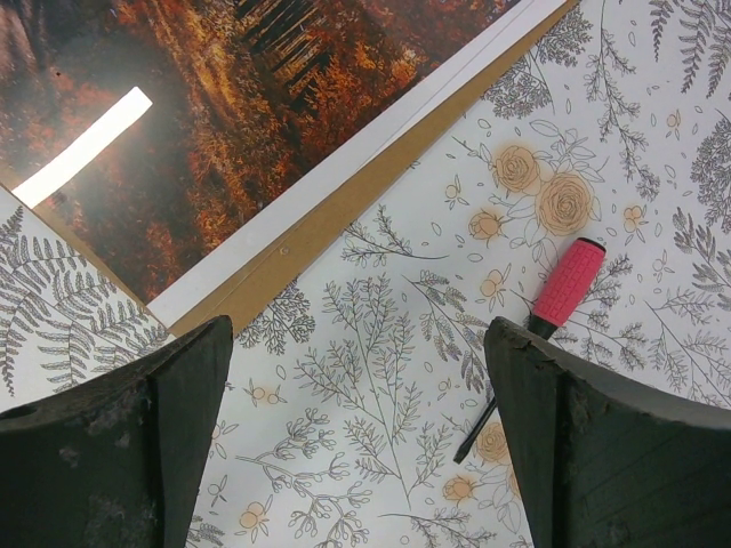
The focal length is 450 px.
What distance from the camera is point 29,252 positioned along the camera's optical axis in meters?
0.223

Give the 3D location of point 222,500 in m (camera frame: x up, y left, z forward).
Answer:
(-0.133, 0.083, 0.262)

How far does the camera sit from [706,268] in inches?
12.19

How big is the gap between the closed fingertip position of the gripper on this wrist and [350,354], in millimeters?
119

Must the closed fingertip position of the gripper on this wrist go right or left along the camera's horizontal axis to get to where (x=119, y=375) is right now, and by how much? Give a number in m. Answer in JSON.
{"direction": "left", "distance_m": 0.051}

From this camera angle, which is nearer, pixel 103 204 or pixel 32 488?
pixel 32 488

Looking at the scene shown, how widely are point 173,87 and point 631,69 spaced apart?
27.0cm

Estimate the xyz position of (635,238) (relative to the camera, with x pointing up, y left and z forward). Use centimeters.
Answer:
(2.5, -18.1, 29.4)

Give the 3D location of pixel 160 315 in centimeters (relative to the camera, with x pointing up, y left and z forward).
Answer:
(-2.1, 10.7, 23.5)

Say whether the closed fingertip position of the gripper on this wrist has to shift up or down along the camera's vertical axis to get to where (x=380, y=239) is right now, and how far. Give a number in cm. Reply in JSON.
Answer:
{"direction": "up", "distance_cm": 3.9}

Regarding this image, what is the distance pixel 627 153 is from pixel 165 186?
27.8 centimetres

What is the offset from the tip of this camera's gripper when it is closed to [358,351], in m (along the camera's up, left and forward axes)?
(-0.027, 0.001, 0.116)

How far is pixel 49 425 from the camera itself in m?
0.067

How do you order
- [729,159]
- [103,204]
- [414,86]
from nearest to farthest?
[103,204] < [414,86] < [729,159]

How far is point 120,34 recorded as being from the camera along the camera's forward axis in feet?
0.702

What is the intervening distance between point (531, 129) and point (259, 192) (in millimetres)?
165

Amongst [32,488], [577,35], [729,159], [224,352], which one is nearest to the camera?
[32,488]

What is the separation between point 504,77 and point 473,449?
0.233 m

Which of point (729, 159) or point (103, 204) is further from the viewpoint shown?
point (729, 159)

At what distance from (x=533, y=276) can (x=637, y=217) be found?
0.083 m

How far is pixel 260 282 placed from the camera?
245 mm

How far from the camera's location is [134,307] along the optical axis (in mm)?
236

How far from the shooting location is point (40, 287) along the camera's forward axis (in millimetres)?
226

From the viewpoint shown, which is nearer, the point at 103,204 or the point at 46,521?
the point at 46,521

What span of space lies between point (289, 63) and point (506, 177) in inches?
5.52

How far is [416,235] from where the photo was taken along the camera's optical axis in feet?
0.863

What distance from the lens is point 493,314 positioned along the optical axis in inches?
11.06
